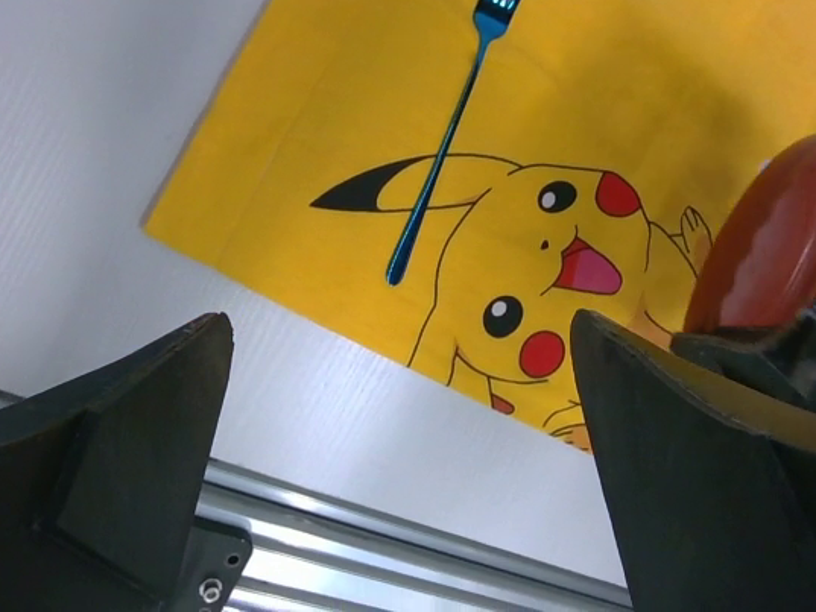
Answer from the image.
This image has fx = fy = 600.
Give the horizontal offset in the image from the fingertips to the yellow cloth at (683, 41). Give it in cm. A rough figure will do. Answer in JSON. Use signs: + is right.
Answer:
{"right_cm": 19}
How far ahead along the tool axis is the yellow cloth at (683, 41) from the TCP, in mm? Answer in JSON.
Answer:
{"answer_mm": 277}
